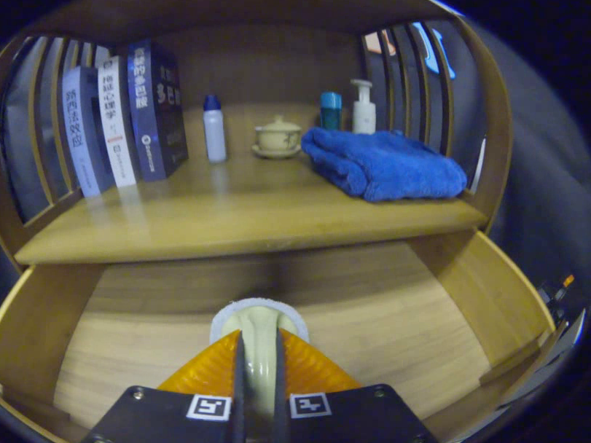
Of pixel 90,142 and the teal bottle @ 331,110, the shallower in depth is pixel 90,142.
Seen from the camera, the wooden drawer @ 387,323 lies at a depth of 228 mm.
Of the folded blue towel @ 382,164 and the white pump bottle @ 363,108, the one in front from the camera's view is the folded blue towel.
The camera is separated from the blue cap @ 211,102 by 330 mm.
